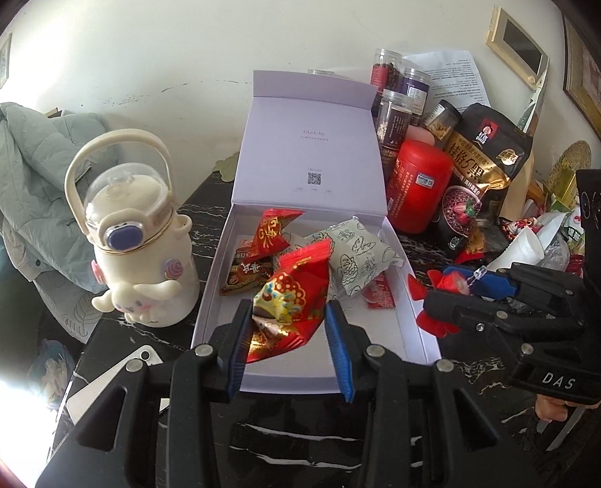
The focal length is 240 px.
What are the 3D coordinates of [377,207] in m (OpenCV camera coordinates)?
(0.114, -0.054, 0.336)

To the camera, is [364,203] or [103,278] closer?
[103,278]

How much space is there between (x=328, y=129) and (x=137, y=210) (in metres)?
0.329

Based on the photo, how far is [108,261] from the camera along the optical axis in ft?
0.474

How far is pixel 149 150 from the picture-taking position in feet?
1.980

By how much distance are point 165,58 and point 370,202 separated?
2.096ft

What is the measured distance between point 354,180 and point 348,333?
29.0cm

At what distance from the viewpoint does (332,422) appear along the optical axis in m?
0.178

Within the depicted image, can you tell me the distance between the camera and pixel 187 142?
583 mm

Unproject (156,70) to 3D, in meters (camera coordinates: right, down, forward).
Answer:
(-0.392, -0.482, 0.431)

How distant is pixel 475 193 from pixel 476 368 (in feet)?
0.921

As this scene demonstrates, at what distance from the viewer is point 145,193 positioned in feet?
0.484

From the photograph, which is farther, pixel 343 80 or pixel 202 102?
pixel 202 102

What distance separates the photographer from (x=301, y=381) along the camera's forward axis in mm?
169

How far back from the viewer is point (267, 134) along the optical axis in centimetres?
34.8

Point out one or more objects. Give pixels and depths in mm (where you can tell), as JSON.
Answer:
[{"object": "red snack packet", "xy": [294, 299], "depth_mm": 113}, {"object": "open lilac box", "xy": [421, 334]}]

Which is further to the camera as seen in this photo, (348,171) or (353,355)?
(348,171)

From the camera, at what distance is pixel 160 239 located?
0.164 m
